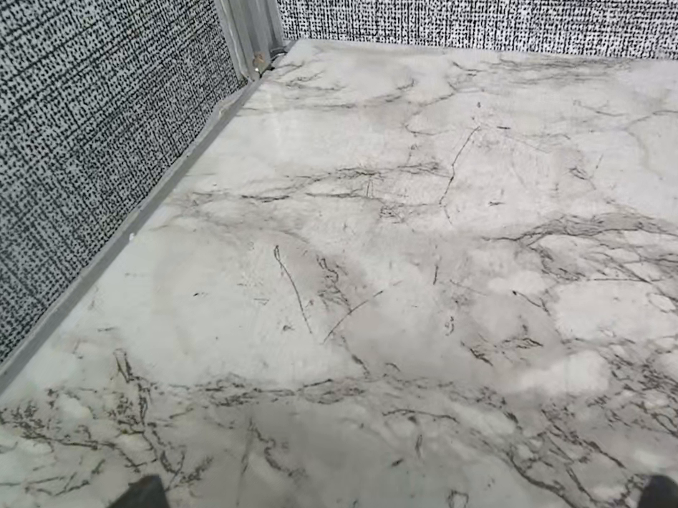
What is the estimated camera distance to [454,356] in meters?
0.21

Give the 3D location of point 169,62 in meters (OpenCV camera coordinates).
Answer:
(-0.138, -0.150, 0.414)

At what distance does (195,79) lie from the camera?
44.7cm

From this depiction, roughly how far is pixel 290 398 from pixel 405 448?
0.176 ft

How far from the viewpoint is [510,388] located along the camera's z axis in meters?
0.20

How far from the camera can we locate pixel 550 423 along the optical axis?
7.35 inches

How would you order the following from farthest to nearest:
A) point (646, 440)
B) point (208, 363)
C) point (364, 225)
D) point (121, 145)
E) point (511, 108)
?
point (121, 145) > point (511, 108) > point (364, 225) > point (208, 363) > point (646, 440)

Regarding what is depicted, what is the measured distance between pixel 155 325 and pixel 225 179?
10.6 cm

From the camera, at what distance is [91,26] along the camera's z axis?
0.34 m

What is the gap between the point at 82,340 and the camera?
254mm

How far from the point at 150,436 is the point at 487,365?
14.5cm

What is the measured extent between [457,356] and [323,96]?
235mm

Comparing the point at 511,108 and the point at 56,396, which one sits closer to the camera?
the point at 56,396

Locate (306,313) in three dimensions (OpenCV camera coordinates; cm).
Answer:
(-1.4, 2.7, 24.2)

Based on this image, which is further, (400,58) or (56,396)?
(400,58)

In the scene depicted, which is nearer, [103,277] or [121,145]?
[103,277]

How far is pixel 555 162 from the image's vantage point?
286 millimetres

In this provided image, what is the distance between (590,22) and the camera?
0.38 meters

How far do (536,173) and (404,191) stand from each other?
0.270 feet

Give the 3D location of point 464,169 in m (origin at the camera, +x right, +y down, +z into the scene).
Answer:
(0.081, -0.049, 0.293)

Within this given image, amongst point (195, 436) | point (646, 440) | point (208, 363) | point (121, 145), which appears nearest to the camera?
point (646, 440)

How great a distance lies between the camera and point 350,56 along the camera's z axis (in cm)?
41.4

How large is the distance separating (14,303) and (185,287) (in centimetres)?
13.1
